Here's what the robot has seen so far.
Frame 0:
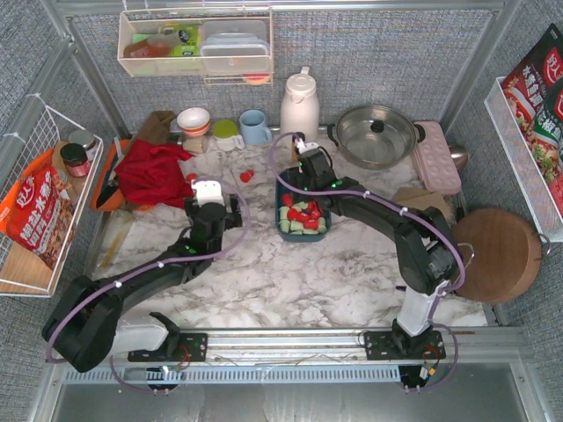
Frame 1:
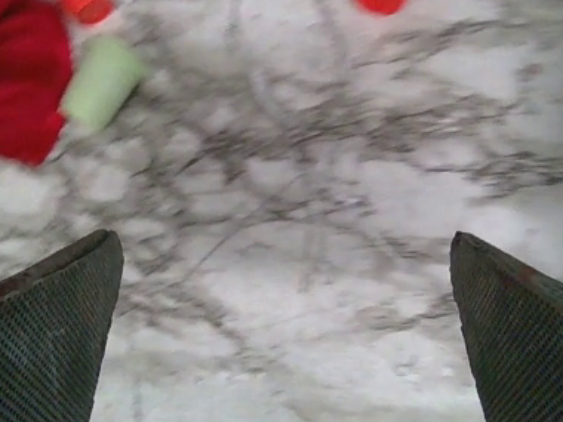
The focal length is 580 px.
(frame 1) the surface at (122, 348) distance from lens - 27 centimeters
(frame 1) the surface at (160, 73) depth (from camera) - 32 centimeters
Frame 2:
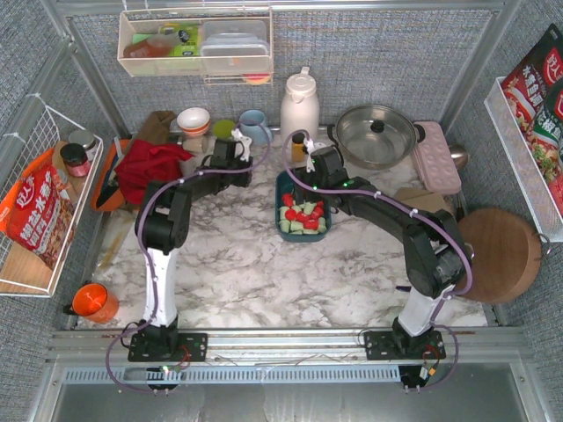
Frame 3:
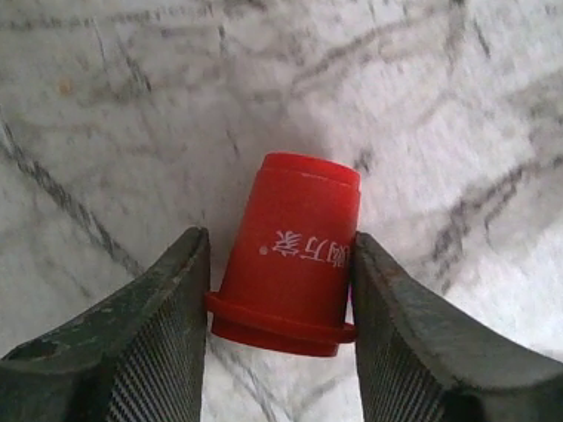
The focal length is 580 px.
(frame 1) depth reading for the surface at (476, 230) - 29 centimeters
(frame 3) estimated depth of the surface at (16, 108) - 15 centimeters
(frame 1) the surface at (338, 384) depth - 27 centimeters
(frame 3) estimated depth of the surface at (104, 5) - 15 centimeters
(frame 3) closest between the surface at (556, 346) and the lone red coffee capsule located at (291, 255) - the lone red coffee capsule located at (291, 255)
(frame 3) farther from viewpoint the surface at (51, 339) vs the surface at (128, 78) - the surface at (128, 78)
